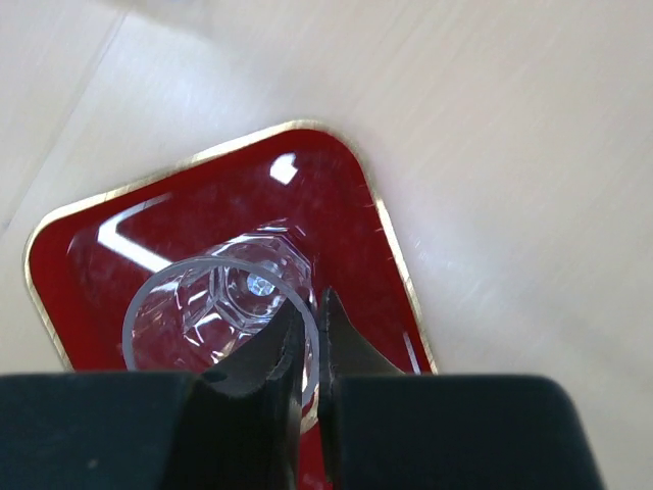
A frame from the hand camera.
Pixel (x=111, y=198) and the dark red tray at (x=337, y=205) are 11 cm apart.
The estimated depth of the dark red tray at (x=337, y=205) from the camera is 19 cm.
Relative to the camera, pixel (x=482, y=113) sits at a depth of 19 cm.
